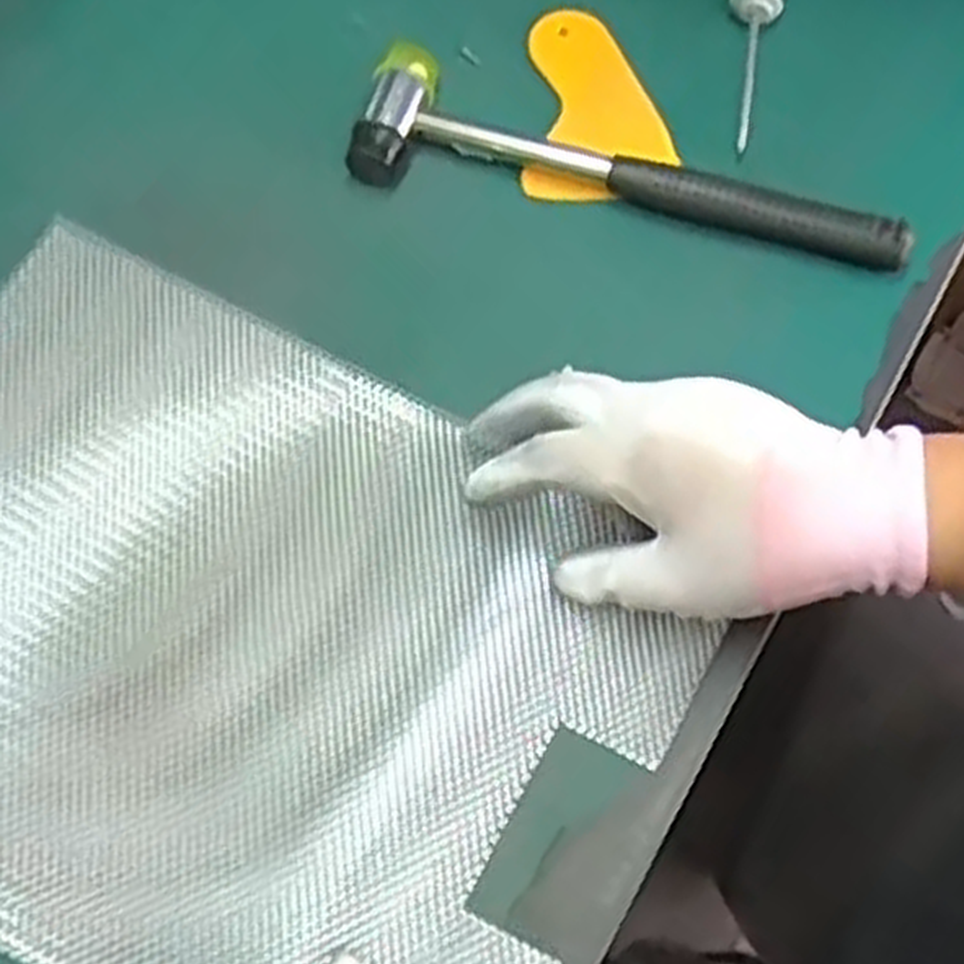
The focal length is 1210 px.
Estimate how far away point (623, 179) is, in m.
0.519
